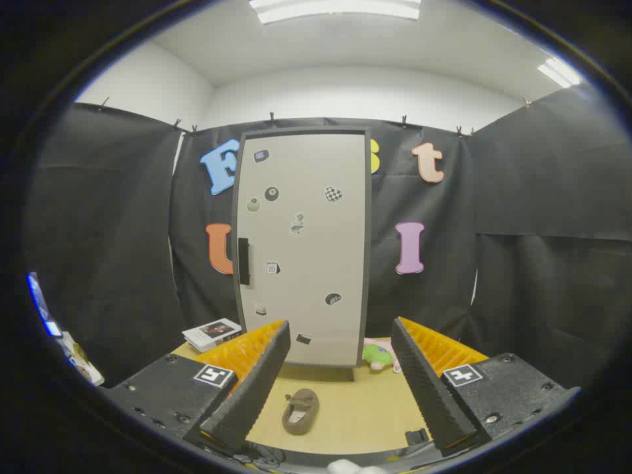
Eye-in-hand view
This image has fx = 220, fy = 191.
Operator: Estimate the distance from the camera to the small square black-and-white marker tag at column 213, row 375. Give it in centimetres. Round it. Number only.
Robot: 6
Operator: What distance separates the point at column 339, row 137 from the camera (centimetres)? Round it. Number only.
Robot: 55
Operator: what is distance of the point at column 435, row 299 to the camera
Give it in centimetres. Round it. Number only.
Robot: 112
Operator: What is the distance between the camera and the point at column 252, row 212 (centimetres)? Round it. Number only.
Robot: 59
